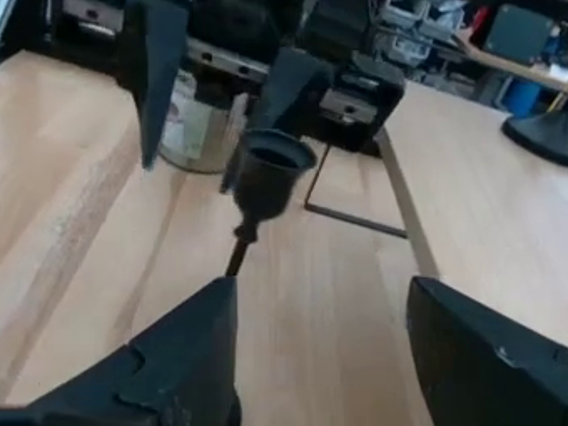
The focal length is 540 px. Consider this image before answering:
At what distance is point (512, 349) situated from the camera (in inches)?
2.90

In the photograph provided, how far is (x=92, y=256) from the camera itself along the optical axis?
1.236 ft

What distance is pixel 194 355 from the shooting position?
0.072m

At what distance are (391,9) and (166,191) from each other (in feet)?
6.058

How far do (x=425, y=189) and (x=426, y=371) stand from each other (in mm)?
198

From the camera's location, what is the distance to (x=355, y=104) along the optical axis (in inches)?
11.38

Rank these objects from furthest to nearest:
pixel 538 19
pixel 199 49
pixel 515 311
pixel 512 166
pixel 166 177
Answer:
pixel 538 19 → pixel 166 177 → pixel 512 166 → pixel 199 49 → pixel 515 311

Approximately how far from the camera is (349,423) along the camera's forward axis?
32.8cm

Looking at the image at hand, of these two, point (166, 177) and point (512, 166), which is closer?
point (512, 166)

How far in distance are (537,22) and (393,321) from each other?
2050 mm

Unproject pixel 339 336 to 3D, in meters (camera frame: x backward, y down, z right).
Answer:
(-0.391, 0.089, 0.040)

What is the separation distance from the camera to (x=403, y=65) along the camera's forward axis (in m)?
2.232

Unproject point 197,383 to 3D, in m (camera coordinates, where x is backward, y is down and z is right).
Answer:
(-0.073, 0.023, -0.012)

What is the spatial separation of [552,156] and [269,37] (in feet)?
0.788

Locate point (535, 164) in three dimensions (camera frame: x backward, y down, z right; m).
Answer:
(-0.381, -0.034, 0.175)

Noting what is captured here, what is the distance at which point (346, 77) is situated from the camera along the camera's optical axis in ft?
0.914

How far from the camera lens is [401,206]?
27.7cm

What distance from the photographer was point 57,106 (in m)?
0.541

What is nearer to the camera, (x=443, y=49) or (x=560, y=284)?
(x=560, y=284)

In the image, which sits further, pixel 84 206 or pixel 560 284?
pixel 84 206

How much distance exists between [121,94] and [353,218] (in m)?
0.298

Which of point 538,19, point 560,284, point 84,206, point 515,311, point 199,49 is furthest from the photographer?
point 538,19

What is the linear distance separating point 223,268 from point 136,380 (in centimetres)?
34.9
